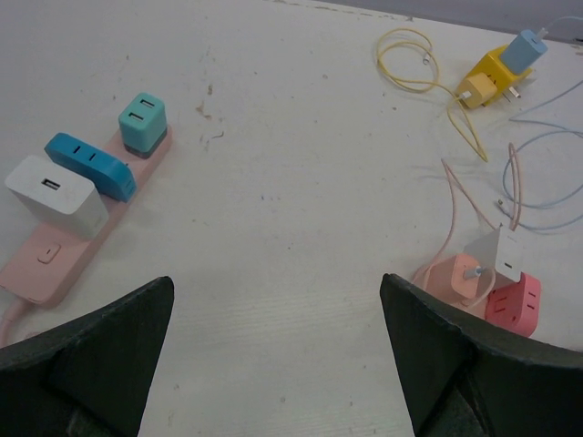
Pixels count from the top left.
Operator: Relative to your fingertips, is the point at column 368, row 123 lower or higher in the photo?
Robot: higher
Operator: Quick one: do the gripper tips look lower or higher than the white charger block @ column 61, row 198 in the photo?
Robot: lower
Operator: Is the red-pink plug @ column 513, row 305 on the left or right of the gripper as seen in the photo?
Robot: right
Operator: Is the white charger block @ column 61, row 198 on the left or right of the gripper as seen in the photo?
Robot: left
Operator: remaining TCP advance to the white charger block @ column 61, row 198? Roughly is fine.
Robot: 4 inches
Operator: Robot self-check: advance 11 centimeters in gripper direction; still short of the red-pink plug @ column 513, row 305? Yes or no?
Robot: no
